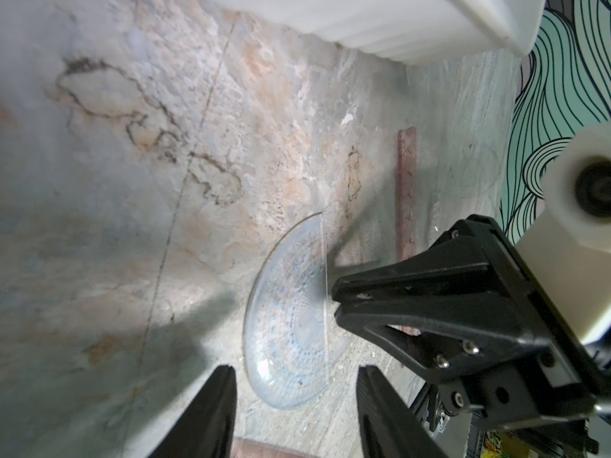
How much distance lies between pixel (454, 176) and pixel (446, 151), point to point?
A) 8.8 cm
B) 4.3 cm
B)
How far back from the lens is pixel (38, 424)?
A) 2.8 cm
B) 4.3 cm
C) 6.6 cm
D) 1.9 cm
C)
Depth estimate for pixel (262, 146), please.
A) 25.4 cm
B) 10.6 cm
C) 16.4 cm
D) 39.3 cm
B)
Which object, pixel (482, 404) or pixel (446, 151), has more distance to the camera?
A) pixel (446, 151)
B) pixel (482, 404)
A)
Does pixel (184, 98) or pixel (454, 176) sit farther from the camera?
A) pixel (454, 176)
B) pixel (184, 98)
A)
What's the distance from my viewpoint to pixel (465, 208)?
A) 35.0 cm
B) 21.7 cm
A)
